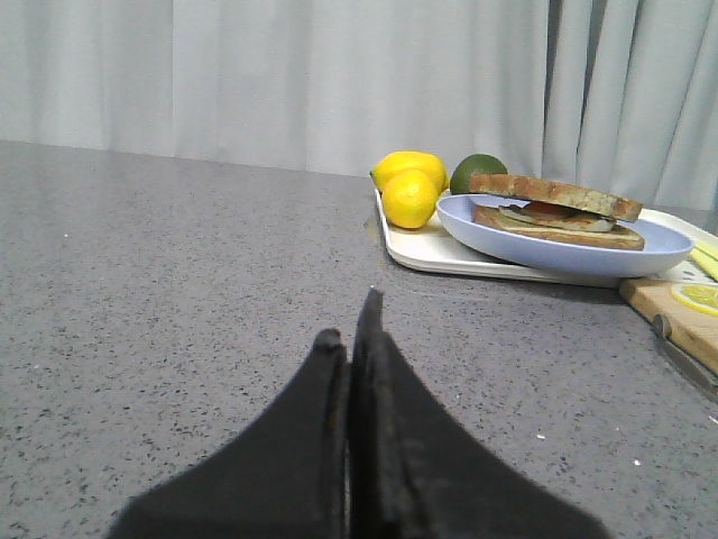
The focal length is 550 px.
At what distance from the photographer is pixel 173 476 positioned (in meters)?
0.22

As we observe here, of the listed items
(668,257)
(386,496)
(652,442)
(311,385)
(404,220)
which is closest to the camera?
(386,496)

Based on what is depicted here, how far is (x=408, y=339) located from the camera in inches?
13.70

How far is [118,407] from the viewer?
0.840 ft

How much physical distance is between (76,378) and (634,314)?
38.3cm

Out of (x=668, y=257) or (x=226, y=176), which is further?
(x=226, y=176)

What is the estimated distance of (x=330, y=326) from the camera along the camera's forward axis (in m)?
0.35

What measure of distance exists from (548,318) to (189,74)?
561 mm

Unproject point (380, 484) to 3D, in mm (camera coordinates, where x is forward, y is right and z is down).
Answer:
(68, 3, 30)

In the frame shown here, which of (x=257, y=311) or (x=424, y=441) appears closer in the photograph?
(x=424, y=441)

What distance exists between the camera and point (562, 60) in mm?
746

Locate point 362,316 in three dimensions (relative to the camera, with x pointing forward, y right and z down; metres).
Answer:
(0.127, 0.001, 0.017)

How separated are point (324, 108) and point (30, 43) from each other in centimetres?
38.4

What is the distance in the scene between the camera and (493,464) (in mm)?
67

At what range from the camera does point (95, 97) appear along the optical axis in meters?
0.74

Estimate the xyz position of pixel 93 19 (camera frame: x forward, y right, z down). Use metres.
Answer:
(0.702, -0.337, -0.284)

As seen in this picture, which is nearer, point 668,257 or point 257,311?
point 257,311

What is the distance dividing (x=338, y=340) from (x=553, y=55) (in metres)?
0.75

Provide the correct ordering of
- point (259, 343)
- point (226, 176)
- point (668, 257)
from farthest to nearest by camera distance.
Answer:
point (226, 176)
point (668, 257)
point (259, 343)

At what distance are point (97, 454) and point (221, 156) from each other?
23.38 inches

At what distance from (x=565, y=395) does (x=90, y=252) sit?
35.3 centimetres

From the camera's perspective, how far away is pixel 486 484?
0.205ft

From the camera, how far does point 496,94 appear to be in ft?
2.51
